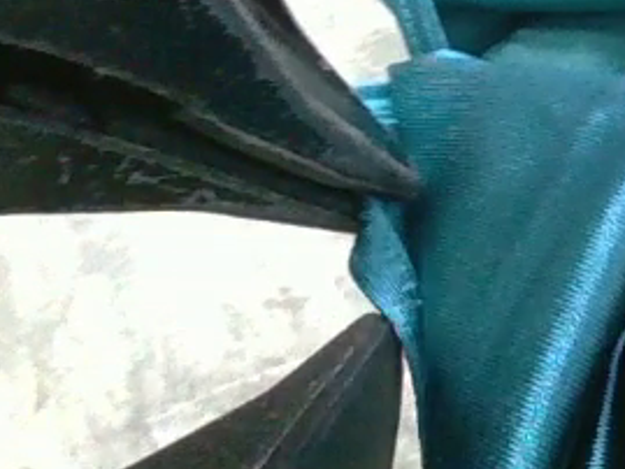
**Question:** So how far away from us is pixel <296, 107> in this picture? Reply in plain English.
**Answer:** Looks like 5 inches.

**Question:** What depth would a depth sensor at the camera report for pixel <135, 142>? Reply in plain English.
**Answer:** That's 4 inches.

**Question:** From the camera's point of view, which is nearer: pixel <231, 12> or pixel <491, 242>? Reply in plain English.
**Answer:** The closer one is pixel <231, 12>.

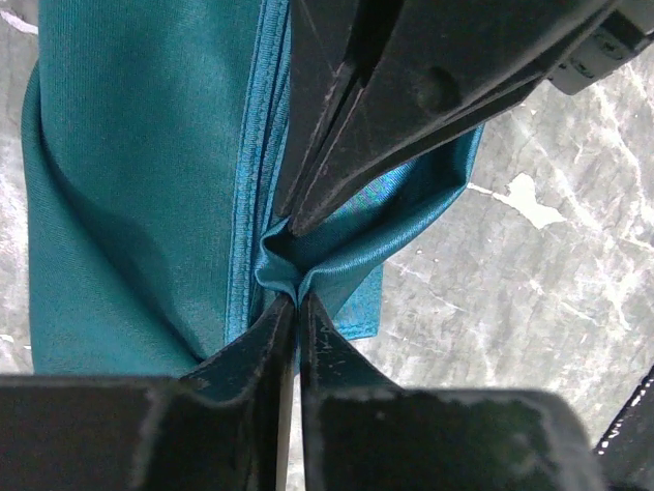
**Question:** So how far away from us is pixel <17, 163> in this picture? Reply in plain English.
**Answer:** Looks like 6 inches.

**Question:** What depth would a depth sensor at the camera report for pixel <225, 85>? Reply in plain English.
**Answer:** That's 6 inches.

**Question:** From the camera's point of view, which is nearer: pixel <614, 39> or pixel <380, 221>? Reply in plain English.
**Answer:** The closer one is pixel <614, 39>.

